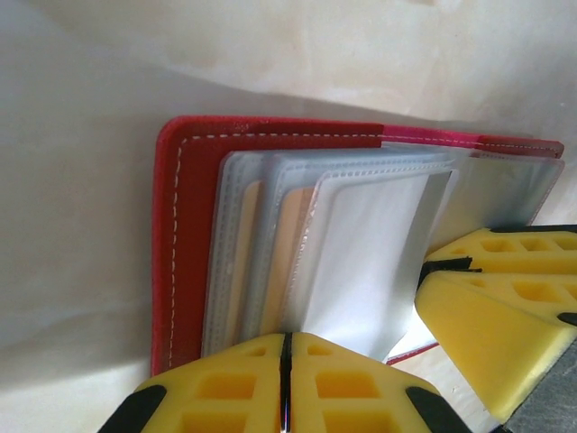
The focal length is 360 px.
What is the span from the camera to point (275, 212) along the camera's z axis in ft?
0.248

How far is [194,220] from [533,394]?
99 mm

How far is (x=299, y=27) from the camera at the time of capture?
0.071 metres

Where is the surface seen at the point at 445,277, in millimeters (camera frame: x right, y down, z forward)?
(52, 19, 113)

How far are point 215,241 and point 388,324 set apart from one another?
0.080 metres

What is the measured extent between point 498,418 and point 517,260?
49mm

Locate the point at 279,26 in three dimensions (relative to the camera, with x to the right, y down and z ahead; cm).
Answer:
(-0.1, -3.8, 6.9)

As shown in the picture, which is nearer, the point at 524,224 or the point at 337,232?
the point at 337,232

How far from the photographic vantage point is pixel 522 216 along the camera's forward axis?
0.162 metres

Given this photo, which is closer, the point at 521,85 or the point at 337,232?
the point at 337,232

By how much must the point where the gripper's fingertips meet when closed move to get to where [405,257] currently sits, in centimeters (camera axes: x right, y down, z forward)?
(3.9, -2.2, 2.0)

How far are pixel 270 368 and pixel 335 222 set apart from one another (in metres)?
0.037

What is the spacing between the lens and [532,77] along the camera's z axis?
12.0 cm

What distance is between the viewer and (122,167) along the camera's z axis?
6.6cm

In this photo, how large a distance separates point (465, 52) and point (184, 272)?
3.77 inches

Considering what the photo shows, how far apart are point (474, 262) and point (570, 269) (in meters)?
0.028

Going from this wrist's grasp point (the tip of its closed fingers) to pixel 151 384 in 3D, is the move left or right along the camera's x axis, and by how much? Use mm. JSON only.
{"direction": "left", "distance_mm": 24}

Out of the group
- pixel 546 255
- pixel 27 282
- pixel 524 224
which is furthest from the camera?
pixel 524 224

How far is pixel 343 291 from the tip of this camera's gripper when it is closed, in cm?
2.3

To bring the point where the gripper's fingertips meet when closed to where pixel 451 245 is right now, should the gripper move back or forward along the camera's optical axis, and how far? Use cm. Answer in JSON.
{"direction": "forward", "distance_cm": 3.8}

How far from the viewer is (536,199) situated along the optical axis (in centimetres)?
16.3

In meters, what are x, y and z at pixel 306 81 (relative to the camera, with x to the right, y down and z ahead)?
(0.005, -0.030, 0.077)

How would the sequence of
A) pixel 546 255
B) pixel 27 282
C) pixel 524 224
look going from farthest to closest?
pixel 524 224 > pixel 546 255 > pixel 27 282

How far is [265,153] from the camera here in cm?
7.2

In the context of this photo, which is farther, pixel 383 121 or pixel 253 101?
pixel 383 121

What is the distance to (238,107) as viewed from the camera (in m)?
0.072

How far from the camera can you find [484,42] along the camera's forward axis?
0.330ft
